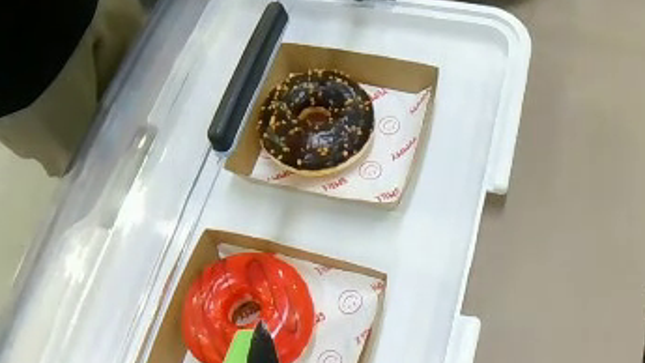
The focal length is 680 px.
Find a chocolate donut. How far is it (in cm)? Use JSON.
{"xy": [316, 116], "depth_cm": 53.5}
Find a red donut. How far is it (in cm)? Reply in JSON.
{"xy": [249, 287], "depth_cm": 45.2}
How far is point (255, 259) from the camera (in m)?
0.463
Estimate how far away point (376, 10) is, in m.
0.604
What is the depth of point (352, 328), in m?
0.458
